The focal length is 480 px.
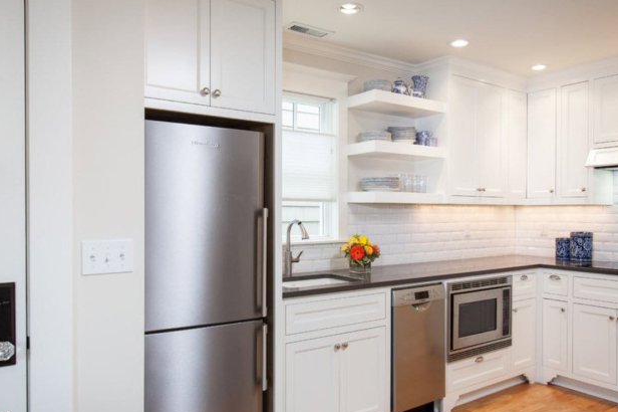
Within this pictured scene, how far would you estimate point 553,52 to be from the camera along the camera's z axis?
12.4 feet

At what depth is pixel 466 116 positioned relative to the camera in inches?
157

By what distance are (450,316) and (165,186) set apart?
2.18 metres

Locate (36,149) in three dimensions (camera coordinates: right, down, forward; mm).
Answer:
(-942, -195, 1683)

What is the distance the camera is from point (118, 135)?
191 cm

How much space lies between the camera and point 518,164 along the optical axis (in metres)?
4.39

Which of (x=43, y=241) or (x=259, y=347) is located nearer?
(x=43, y=241)

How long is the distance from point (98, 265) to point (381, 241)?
2.44 meters

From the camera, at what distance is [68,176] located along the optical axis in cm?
174

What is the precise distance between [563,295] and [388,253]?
1.44 m

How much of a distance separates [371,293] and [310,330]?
0.48 meters

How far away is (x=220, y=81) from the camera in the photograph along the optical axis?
94.1 inches

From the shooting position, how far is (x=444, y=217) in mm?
4304

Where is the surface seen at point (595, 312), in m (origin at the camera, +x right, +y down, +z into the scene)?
(2.19, 0.81, 3.60)

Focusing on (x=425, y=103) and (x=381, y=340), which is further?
(x=425, y=103)

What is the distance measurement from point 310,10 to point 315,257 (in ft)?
5.42

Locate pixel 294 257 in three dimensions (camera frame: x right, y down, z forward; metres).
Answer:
(-0.10, 0.36, 3.35)

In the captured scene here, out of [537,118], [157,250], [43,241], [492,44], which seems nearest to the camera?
[43,241]

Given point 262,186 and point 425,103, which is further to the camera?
point 425,103

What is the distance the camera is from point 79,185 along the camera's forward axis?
1.82 metres

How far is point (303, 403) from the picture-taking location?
8.57 ft

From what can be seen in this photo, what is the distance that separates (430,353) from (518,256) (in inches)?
76.0

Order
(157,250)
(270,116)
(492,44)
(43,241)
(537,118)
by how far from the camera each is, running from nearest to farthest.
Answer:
(43,241) < (157,250) < (270,116) < (492,44) < (537,118)
